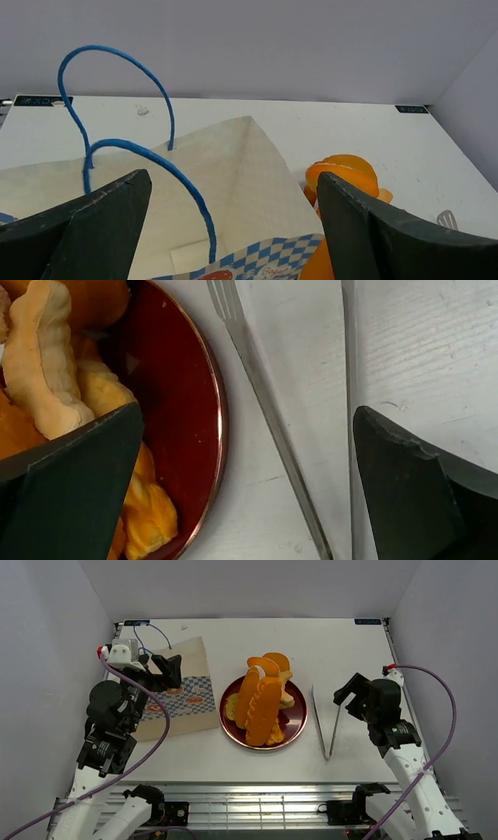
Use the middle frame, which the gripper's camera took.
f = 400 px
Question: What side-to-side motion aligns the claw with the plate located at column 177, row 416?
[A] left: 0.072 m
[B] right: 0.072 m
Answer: [A] left: 0.072 m

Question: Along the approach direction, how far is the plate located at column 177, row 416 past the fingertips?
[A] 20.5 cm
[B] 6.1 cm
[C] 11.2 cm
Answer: [C] 11.2 cm

